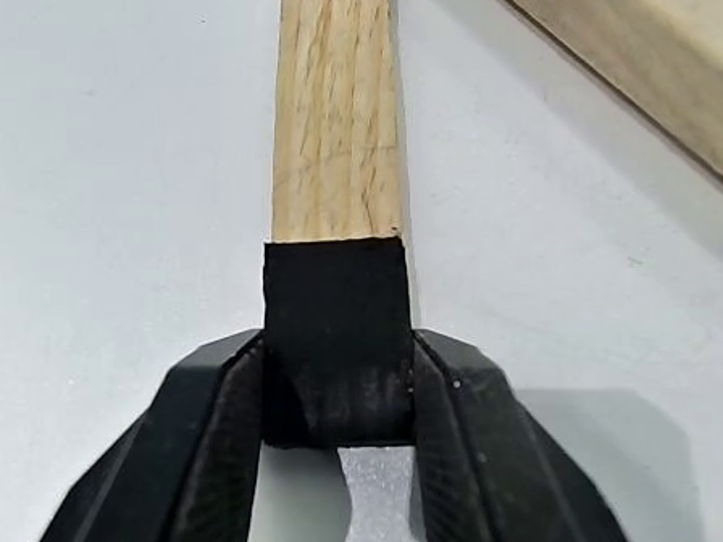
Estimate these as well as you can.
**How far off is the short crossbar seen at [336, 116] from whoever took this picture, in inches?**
Depth: 4.6 in.

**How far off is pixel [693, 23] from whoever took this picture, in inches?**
Depth: 4.2 in.

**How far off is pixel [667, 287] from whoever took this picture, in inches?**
Depth: 4.3 in.

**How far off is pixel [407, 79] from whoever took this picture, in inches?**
Depth: 5.1 in.

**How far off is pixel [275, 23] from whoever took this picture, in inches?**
Depth: 5.4 in.

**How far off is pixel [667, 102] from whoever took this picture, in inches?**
Depth: 4.6 in.

